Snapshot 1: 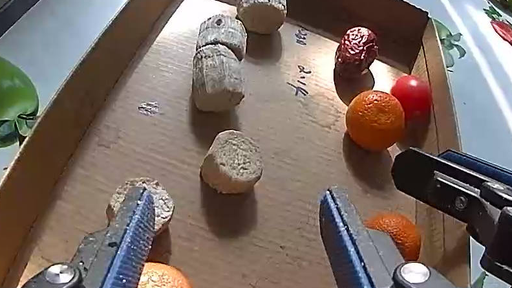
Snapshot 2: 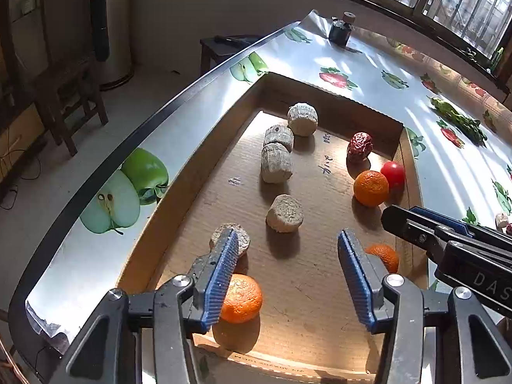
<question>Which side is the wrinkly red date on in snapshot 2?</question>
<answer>right</answer>
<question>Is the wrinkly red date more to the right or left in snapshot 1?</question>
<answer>right</answer>
